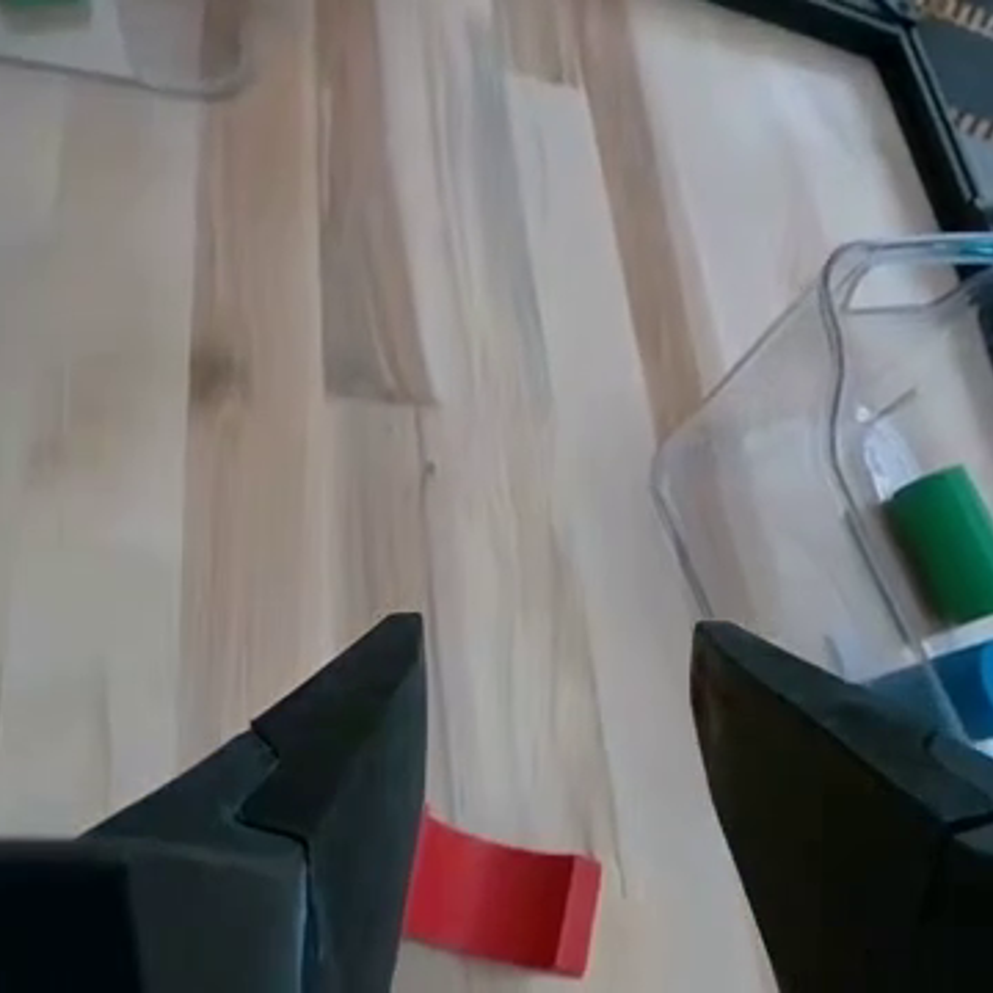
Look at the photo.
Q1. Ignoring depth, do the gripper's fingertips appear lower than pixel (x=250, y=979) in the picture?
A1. no

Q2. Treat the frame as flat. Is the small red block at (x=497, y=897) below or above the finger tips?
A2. below

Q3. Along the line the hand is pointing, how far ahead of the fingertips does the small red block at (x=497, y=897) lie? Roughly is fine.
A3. 9 centimeters

